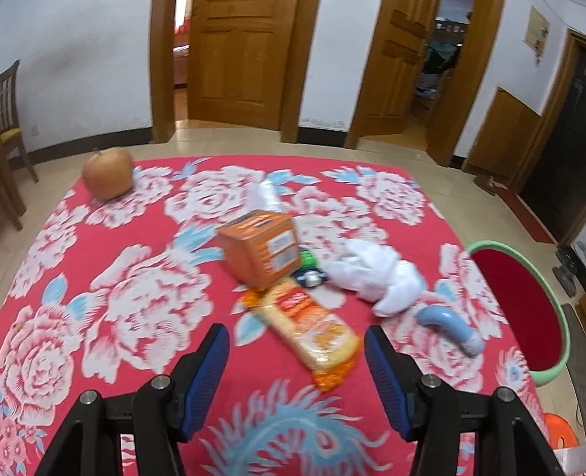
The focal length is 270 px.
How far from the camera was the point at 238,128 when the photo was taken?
1897mm

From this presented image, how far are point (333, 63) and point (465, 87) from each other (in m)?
1.111

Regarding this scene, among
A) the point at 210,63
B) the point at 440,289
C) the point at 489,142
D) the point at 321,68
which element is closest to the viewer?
the point at 440,289

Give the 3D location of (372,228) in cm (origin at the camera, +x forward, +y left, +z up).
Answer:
(30.3, -9.3, 1.1)

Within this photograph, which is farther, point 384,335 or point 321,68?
point 321,68

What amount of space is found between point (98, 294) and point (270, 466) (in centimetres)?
19.7

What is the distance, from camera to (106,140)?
1.506 m

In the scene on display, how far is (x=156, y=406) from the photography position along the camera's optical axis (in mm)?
59

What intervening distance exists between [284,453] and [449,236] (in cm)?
32.0

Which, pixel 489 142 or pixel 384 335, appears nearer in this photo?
pixel 384 335

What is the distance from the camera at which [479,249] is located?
1.161ft

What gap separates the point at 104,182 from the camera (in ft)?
0.857

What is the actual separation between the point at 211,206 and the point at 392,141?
2.277 m

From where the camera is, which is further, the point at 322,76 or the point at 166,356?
the point at 322,76

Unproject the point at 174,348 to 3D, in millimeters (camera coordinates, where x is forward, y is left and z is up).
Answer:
(171, 88, -79)

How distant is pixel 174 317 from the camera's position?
19.0cm

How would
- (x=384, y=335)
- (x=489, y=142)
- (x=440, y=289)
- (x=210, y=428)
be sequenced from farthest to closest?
(x=489, y=142) > (x=440, y=289) > (x=210, y=428) > (x=384, y=335)

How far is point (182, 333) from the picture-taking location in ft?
0.594

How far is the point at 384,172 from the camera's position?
0.419m

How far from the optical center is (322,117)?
1.688 m

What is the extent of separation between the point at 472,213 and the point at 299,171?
64.96 inches

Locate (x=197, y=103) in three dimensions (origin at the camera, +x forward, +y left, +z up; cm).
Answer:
(187.4, 76.2, 109.3)
